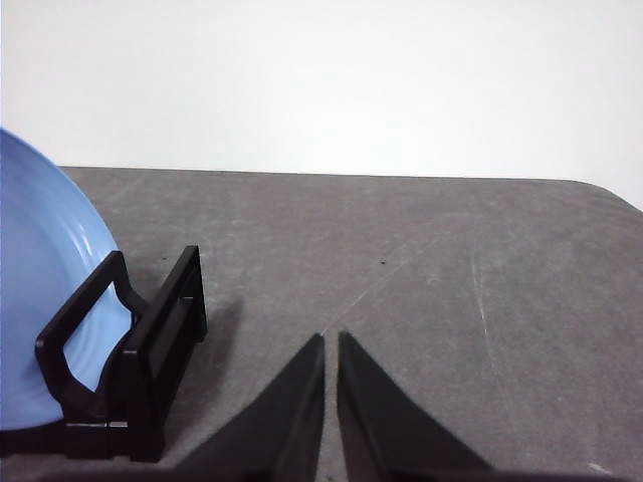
What is the current distance between the fingertips and the blue plate @ (41, 292)? Tell me briefly.
The gap from the gripper tips to the blue plate @ (41, 292) is around 27.0 cm.

